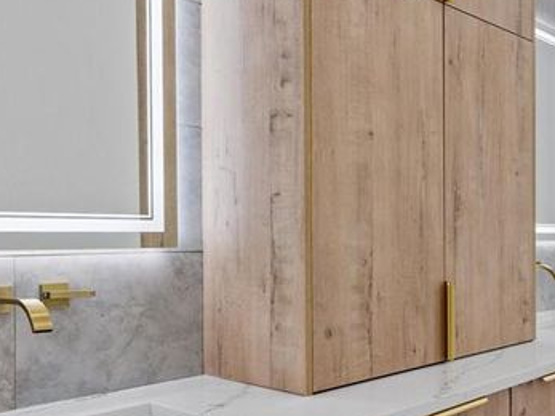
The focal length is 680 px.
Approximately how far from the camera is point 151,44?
1.60 m

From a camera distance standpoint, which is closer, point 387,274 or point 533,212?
point 387,274

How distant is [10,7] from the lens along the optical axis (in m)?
1.44

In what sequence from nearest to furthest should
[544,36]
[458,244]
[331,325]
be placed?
[331,325]
[458,244]
[544,36]

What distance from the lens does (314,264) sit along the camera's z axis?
1407 millimetres

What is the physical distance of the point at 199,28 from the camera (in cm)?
165

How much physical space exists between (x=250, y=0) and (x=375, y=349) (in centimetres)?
81

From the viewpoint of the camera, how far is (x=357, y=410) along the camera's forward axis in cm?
126

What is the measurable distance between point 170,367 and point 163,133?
1.71 ft

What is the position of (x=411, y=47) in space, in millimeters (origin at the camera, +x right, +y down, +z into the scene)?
(323, -384, 1609)

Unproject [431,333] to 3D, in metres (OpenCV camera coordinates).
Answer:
(0.38, 0.31, 1.63)

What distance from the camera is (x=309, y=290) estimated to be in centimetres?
140

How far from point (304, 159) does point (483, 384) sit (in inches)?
24.5

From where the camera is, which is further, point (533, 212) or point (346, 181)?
point (533, 212)

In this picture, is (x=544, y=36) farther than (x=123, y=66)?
Yes

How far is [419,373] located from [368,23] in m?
0.81

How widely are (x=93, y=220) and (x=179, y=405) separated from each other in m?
0.42

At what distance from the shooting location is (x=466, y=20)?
5.75 feet

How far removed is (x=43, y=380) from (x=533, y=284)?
4.31 ft

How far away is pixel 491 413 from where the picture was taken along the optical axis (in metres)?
1.47

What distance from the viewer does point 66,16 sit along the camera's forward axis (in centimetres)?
151

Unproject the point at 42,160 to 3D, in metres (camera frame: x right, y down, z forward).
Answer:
(-0.45, -0.09, 1.47)

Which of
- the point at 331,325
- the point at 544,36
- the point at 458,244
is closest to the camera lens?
the point at 331,325
